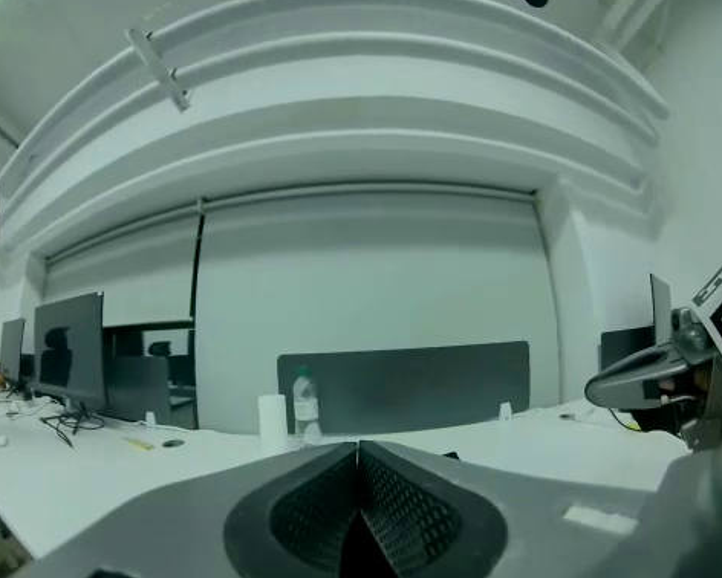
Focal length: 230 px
What's the range from the camera to pixel (178, 245)?
A. 1007 mm
B. 582 mm
A
Pixel (276, 158) and pixel (205, 338): distance?
A. 463 mm
B. 824 mm
B
Checking: how far is pixel (328, 421) from my camera right now?
A. 2646 mm
B. 581 mm
C. 1240 mm
B
camera to pixel (205, 338) distance pls
A. 887 mm
B. 439 mm
C. 217 mm
A
